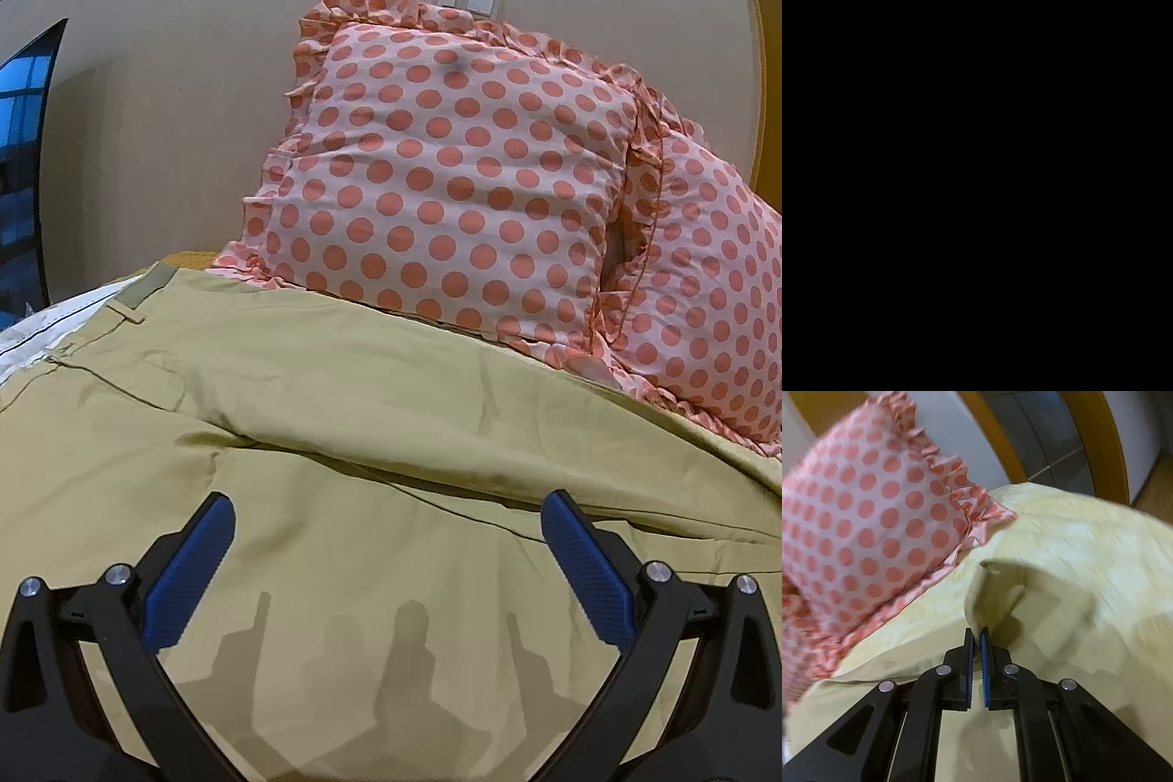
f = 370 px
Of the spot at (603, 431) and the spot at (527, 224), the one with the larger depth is the spot at (527, 224).
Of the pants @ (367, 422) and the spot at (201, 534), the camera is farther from the pants @ (367, 422).
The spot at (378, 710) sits 10.6 centimeters from the camera.
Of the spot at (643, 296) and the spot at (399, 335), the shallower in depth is the spot at (399, 335).
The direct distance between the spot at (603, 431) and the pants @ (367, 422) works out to 20.2 centimeters.
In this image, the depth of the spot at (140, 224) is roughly 53.2 centimeters.
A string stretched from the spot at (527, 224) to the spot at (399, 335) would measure 19.7 centimeters.
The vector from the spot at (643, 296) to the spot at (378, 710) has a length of 51.5 centimeters.
